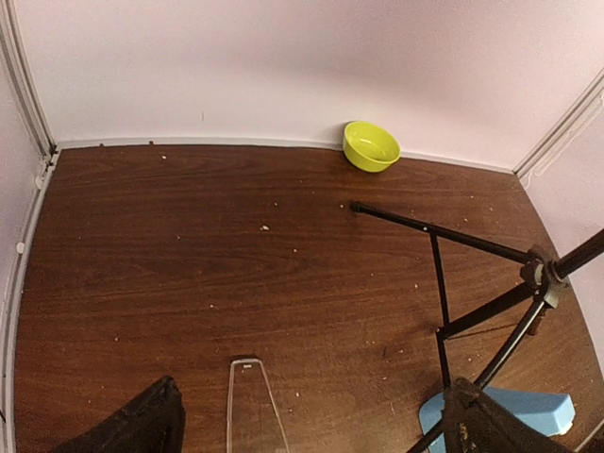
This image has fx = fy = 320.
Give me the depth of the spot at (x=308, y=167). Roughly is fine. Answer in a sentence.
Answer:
I'd estimate 56 centimetres.
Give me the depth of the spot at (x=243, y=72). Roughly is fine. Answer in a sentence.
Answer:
I'd estimate 45 centimetres.
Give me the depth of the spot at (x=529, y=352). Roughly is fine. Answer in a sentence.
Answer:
I'd estimate 48 centimetres.
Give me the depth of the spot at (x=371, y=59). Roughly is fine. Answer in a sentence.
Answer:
I'd estimate 47 centimetres.
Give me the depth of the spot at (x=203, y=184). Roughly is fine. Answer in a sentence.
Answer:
I'd estimate 48 centimetres.
